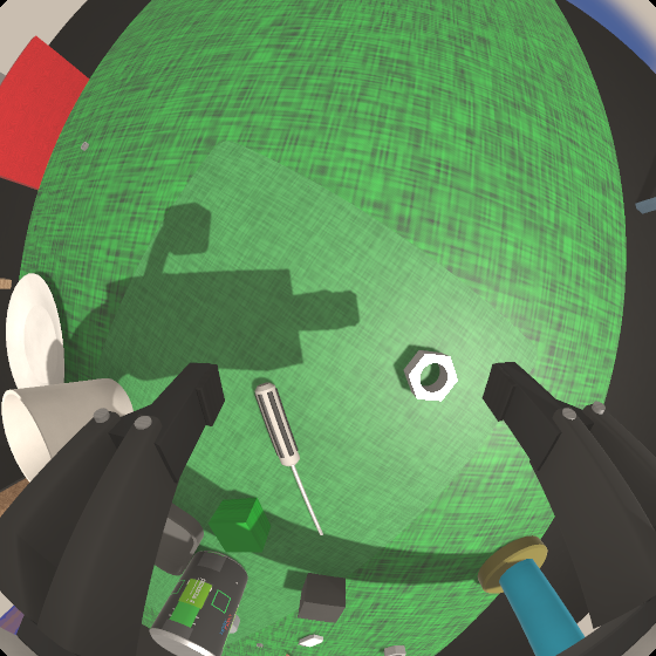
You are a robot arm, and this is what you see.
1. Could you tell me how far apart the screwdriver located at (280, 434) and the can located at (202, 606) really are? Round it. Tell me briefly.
Best guess: 19 cm.
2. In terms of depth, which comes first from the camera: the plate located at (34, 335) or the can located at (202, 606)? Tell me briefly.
the can
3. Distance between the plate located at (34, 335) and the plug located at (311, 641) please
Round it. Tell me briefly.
Best guess: 54 cm.
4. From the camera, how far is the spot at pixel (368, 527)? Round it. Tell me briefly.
21 cm from the camera.
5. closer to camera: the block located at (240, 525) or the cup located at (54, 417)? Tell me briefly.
The cup is the nearer one.
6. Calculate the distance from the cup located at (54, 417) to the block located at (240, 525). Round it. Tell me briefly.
~16 cm
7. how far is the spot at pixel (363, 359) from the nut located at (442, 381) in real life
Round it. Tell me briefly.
I'd say 6 cm.
